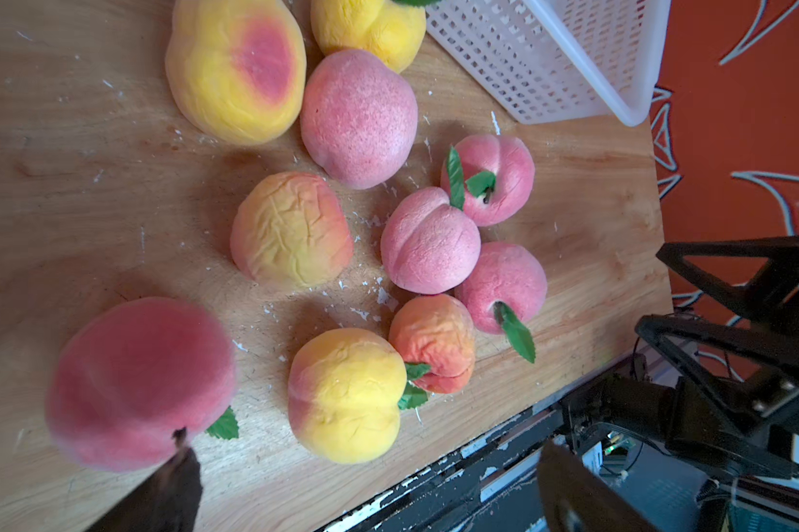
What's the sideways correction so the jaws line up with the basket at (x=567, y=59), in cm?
Right: 16.2 cm
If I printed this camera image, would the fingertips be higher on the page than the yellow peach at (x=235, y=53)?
No
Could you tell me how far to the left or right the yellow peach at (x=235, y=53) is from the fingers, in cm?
Left: 6.0 cm
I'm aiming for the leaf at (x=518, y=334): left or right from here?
Right
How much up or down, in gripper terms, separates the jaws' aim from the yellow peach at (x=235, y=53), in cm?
Up: 10.9 cm
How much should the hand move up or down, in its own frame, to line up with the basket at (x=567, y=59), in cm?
Up: 11.8 cm
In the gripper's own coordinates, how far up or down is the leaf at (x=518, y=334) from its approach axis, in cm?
Down: 6.3 cm
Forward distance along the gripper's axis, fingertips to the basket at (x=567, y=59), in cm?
23.5 cm
